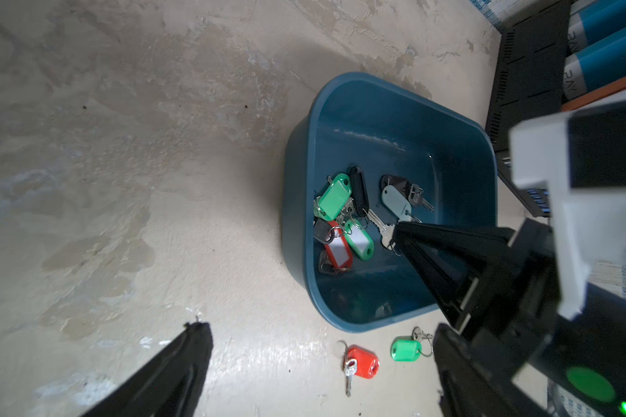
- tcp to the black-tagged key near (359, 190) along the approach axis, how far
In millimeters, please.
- Still 151 mm.
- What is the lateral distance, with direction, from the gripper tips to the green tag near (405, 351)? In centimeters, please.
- Estimate: 9.5 cm to the right.
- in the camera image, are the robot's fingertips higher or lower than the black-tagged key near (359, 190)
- The robot's fingertips are lower in the camera image.
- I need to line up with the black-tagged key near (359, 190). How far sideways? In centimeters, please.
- It's 3.6 cm to the right.
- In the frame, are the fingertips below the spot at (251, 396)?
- No.
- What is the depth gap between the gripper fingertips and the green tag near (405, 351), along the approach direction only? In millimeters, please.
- Approx. 104 mm.
